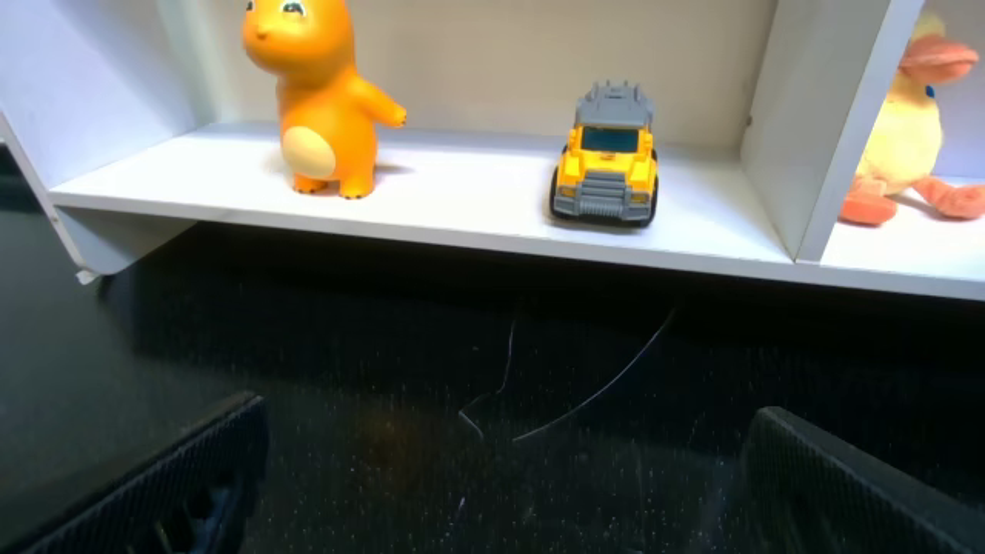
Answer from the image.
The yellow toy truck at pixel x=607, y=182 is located 0.22 m from the end effector's fingertips.
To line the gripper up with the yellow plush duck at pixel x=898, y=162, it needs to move 0.24 m to the right.
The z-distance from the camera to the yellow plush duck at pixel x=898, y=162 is 0.30 m.
